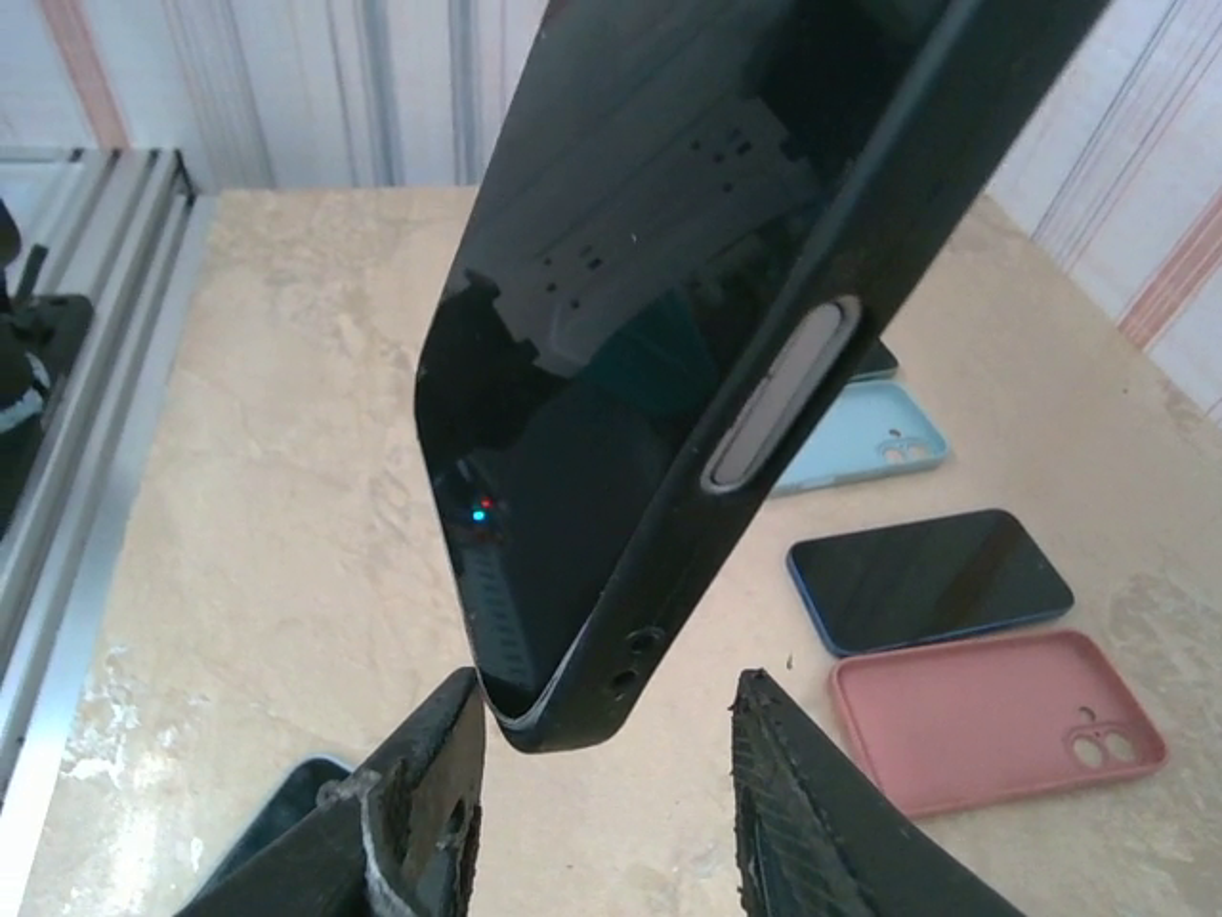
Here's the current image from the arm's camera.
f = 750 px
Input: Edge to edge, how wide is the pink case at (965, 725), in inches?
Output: To fit around the pink case at (965, 725), the fingers should spread 3.1 in.
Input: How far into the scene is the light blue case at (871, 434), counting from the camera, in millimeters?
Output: In camera coordinates, the light blue case at (871, 434) has a depth of 483 mm.
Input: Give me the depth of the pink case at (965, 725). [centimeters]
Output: Relative to the camera, the pink case at (965, 725) sits at a depth of 35.7 cm.
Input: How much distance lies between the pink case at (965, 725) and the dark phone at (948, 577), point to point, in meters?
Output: The distance separating the pink case at (965, 725) and the dark phone at (948, 577) is roughly 0.082 m.
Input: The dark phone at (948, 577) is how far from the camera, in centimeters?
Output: In this image, the depth of the dark phone at (948, 577) is roughly 40.8 cm.
